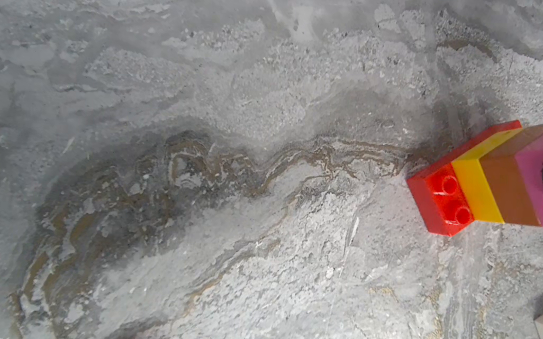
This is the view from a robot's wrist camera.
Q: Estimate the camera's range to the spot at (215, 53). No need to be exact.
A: approximately 18 centimeters
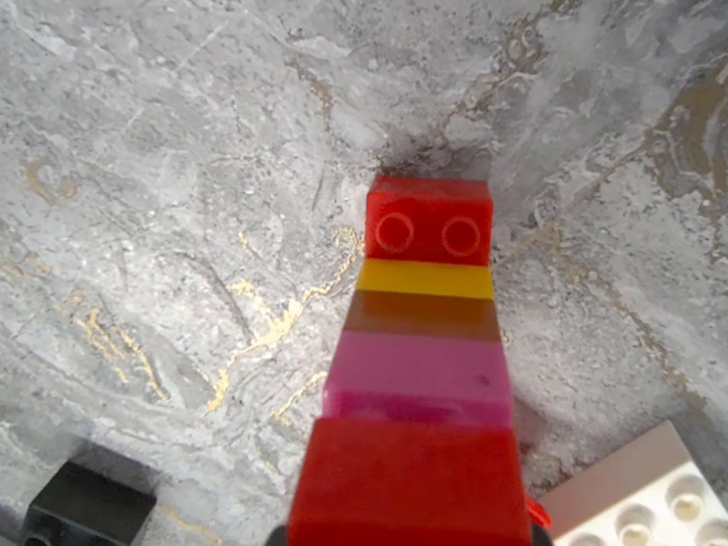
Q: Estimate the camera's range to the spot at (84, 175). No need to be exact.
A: approximately 17 centimeters
